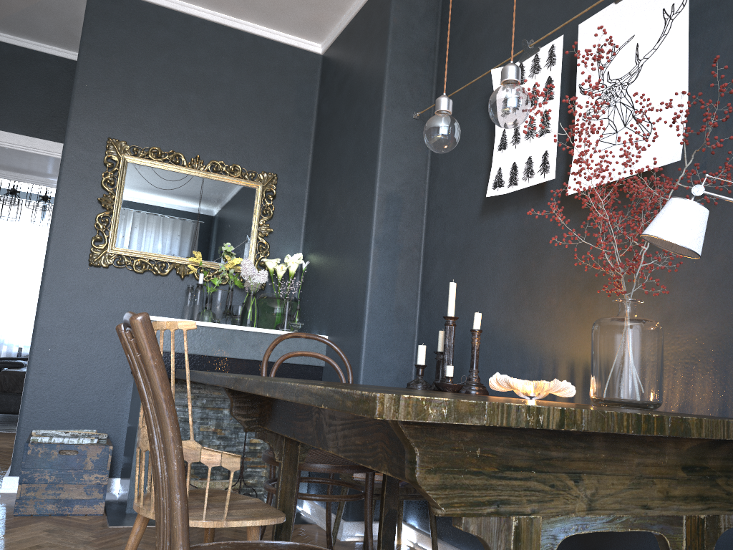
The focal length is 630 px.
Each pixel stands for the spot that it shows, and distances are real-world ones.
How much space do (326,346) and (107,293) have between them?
132 cm

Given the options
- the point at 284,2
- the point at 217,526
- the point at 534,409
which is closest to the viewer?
the point at 534,409

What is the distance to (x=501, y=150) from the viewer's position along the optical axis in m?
2.62

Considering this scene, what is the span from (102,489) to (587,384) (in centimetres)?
229

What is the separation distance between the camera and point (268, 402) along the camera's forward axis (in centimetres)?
200

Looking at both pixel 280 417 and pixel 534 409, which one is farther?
pixel 280 417

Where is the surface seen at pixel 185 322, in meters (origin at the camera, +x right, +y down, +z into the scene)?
(-0.46, 0.09, 1.61)

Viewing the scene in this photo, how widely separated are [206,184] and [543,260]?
2336 mm

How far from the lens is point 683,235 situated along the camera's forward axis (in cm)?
121

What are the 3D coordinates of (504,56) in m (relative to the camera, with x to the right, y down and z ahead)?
(0.62, -1.04, 2.87)

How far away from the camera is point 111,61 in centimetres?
382

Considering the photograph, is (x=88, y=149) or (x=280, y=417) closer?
(x=280, y=417)

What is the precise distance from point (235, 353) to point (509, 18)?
83.2 inches

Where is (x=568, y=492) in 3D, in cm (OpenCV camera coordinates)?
(34, 35, 106)

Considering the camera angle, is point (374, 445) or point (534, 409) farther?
point (374, 445)

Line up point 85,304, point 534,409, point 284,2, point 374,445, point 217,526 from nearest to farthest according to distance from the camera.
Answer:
1. point 534,409
2. point 374,445
3. point 217,526
4. point 85,304
5. point 284,2

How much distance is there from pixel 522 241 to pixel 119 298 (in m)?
2.38

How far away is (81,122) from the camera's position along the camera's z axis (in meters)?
3.71

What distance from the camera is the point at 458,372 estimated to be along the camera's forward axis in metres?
2.86

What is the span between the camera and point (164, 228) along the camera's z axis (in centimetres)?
383

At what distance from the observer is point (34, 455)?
9.60ft

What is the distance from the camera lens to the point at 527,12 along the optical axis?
2.76 metres

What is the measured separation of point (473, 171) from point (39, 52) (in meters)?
3.61
